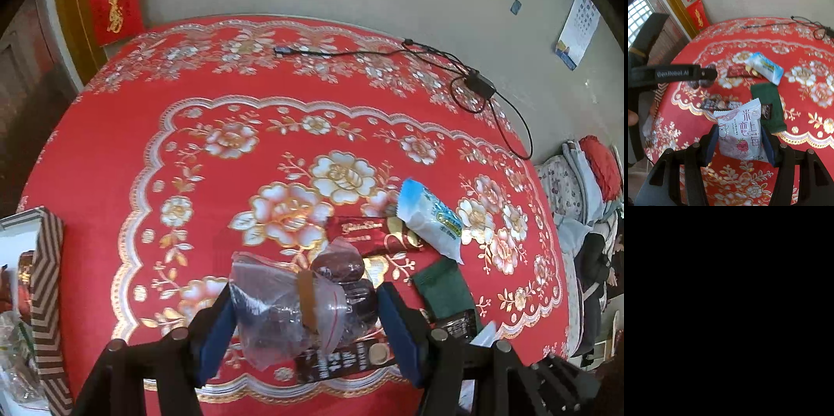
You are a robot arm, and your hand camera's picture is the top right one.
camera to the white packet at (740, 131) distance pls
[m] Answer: 0.104
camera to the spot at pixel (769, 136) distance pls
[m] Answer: 0.085
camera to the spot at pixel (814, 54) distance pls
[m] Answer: 0.164
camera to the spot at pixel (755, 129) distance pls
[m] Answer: 0.100
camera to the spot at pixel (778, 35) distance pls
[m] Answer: 0.241
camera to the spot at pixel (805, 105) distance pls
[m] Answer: 0.133
